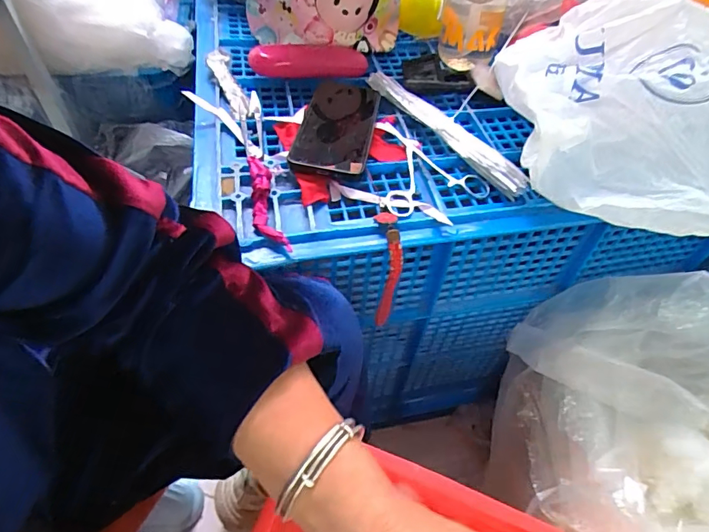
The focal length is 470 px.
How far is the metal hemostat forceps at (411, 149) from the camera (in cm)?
51.6
